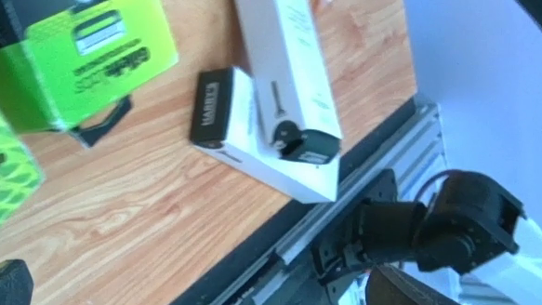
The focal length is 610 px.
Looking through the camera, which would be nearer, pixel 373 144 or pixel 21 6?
pixel 21 6

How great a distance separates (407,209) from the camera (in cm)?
61.1

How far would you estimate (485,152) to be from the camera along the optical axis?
899 mm

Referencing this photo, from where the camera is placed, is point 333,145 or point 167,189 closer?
point 167,189

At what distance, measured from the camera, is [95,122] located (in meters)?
0.324

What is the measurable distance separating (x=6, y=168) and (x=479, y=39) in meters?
0.714

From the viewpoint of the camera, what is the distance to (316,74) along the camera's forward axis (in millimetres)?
462

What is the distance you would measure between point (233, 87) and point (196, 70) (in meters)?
0.036

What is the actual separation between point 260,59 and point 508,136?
53.8cm

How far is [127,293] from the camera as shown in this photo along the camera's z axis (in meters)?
0.374

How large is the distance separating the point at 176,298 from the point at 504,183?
2.057ft

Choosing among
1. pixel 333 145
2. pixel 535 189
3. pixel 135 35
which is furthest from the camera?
pixel 535 189

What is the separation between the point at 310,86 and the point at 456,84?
48.5cm

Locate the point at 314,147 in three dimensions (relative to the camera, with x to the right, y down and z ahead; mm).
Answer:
(29, -3, 436)

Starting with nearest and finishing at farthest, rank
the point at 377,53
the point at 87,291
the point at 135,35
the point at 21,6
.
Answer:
1. the point at 21,6
2. the point at 135,35
3. the point at 87,291
4. the point at 377,53

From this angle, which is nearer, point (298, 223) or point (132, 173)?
point (132, 173)

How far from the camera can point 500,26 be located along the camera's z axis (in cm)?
81.4

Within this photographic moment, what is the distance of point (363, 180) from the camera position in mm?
681

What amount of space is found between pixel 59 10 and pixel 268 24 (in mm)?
196

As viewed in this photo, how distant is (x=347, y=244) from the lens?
2.012 feet

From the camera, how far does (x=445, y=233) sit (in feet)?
1.826

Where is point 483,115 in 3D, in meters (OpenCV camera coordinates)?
(0.289, -0.049, 0.875)

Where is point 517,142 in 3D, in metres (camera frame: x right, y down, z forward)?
(0.332, -0.011, 0.869)
